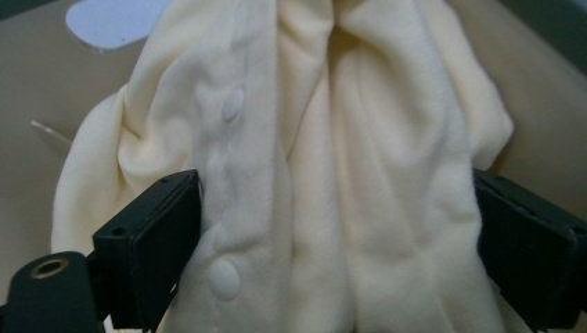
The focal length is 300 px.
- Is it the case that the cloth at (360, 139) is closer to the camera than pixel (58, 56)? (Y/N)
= Y.
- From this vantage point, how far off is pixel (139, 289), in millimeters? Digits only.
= 62
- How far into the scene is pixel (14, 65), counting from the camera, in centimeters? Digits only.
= 12.3
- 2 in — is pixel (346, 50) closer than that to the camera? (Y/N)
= N.
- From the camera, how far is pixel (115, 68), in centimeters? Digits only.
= 14.2
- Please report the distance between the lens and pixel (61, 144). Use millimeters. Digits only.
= 149
